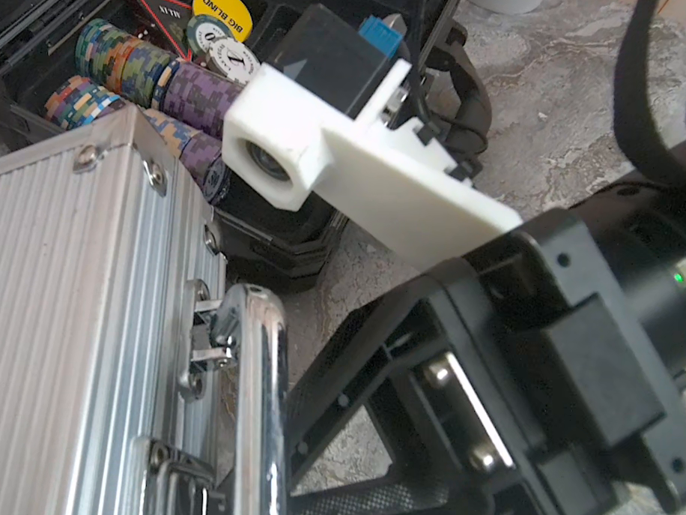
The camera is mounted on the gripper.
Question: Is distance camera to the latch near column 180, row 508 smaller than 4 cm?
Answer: no

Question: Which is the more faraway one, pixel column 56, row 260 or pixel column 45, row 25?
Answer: pixel column 45, row 25

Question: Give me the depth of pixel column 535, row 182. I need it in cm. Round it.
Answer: around 39 cm

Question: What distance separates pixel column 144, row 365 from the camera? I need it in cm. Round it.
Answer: around 11 cm

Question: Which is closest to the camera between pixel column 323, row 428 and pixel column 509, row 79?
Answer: pixel column 323, row 428

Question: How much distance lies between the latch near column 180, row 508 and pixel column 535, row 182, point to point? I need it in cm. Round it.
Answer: around 35 cm

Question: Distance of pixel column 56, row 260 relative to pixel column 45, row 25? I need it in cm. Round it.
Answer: around 25 cm

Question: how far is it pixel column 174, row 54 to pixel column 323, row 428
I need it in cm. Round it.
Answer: around 27 cm

